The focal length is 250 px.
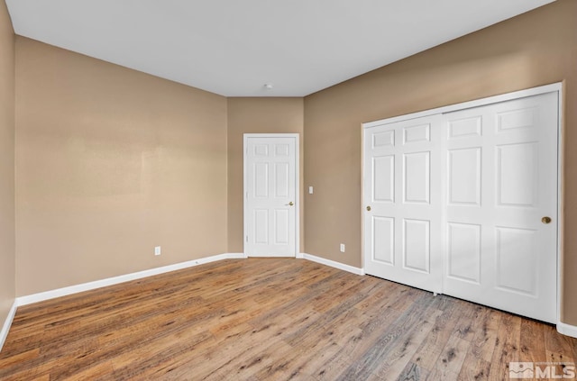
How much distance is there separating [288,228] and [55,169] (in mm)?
3056

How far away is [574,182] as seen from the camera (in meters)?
1.97

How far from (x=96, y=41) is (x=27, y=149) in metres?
1.32

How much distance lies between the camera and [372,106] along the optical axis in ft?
10.7

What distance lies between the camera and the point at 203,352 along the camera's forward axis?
5.97ft

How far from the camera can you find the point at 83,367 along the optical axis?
166 cm

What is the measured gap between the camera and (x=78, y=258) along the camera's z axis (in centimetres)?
283

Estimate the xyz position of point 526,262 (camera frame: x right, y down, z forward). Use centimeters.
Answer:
(212, 64, 222)

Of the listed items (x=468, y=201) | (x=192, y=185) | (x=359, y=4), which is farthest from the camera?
(x=192, y=185)

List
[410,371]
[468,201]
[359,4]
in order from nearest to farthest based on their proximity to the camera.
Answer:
[410,371] → [359,4] → [468,201]

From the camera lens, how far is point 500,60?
2303 mm

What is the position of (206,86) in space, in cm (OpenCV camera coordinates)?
(-122, -157, 374)

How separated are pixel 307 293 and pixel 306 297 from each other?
12 cm

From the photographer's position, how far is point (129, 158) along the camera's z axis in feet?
10.4

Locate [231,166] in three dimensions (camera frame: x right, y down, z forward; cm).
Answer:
(-97, -41, 420)

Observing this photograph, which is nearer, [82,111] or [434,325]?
[434,325]

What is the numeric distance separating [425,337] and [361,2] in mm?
2787

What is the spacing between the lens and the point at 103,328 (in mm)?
2125

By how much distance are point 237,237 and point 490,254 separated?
3.34 m

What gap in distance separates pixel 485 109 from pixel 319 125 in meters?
2.09

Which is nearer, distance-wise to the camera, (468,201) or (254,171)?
(468,201)

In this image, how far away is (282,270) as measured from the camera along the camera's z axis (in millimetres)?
3555

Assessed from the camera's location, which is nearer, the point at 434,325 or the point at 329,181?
the point at 434,325
